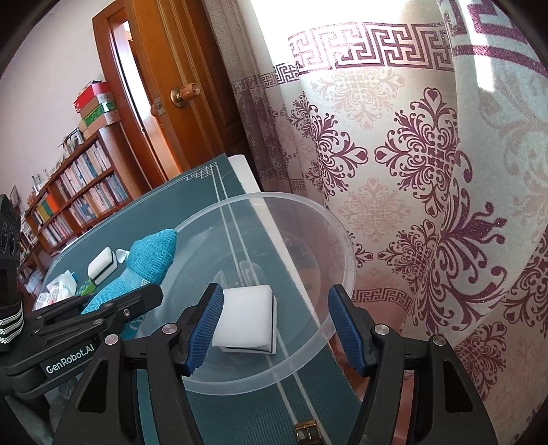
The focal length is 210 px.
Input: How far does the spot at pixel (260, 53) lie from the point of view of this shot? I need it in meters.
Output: Approx. 0.471 meters.
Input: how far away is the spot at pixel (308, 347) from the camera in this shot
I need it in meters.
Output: Approx. 0.114 meters.
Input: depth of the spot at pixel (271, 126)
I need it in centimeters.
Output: Approx. 72.0 centimeters.
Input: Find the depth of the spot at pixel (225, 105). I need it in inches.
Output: Approx. 29.6 inches.
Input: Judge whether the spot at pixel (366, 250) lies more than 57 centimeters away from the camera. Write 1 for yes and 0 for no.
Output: 0
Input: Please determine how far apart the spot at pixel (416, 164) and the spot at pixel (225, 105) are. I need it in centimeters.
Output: Approx. 81.3 centimeters.
